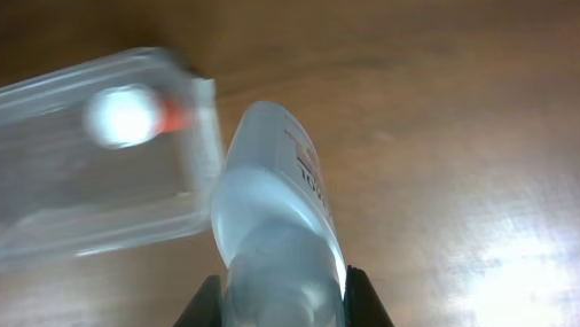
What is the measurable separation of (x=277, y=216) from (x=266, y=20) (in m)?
0.264

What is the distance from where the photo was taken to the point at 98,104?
204 mm

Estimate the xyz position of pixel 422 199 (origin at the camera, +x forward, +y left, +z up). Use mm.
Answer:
(345, -119, -32)

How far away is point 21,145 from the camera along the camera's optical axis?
1.198 feet

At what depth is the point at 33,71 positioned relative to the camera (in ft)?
1.151

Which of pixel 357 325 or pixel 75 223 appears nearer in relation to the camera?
pixel 357 325

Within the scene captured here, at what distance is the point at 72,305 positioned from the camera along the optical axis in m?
0.395

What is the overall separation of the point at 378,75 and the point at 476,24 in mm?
86

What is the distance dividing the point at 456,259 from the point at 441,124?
12.6 centimetres

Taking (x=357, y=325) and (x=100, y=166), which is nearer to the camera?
(x=357, y=325)

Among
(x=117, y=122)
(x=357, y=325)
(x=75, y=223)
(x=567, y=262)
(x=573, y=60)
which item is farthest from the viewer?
(x=75, y=223)

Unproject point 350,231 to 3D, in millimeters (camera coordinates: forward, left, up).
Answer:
(356, -56, -64)

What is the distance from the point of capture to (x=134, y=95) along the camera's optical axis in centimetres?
20.3

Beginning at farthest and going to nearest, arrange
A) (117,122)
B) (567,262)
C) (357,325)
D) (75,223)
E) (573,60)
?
(75,223) → (567,262) → (573,60) → (117,122) → (357,325)

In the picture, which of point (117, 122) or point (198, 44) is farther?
point (198, 44)

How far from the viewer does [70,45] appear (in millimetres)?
343

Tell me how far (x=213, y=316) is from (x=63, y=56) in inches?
14.58

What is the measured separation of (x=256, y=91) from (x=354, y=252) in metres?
0.178

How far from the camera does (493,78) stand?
32.3cm

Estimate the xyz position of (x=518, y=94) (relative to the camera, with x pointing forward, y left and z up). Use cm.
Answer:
(32.4, -19.1, 5.8)

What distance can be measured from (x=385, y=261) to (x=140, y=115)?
0.261 metres

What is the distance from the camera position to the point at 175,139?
35.2 centimetres

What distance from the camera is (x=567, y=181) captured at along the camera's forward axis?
33.4 centimetres
